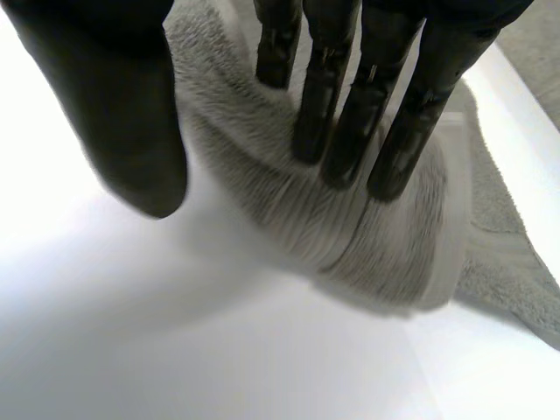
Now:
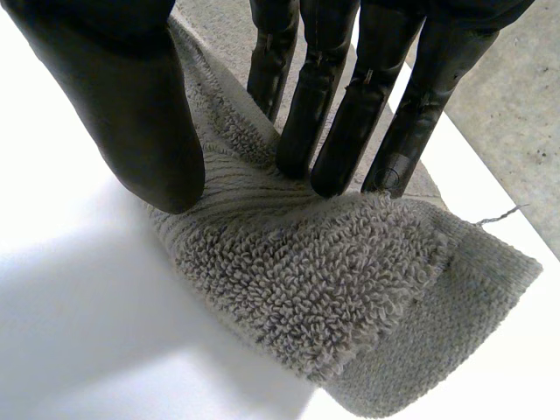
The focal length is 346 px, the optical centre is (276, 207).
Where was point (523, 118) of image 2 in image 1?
out of view
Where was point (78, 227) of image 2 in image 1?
[165, 267]
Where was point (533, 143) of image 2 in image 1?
out of view
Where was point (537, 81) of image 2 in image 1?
out of view
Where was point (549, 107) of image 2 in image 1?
out of view
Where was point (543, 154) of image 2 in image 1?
out of view
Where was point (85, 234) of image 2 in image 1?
[170, 275]
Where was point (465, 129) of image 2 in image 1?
out of view
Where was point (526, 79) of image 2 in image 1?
out of view
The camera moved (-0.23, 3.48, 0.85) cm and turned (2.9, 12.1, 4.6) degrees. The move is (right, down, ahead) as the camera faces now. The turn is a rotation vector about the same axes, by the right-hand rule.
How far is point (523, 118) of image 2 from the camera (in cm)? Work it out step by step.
In image 1: out of view, so can't triangulate
Estimated depth: about 57.1 cm
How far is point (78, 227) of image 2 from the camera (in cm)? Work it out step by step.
In image 1: (165, 267)
Lens distortion: small
Corrected for the turn = (165, 267) rotated by (-2.9, -12.1, -4.6) degrees = (82, 305)
Disparity in y = 305 - 227 = 78 px
Pixels from centre = 305 - 207 = 98 px
Depth = (focal length * move down - pixels from centre * move ahead) / disparity = (346 * 3.48 - 98 * 0.85) / 78 = (1204.08 - 83.3) / 78 = 1120.78 / 78 = 14.4 cm
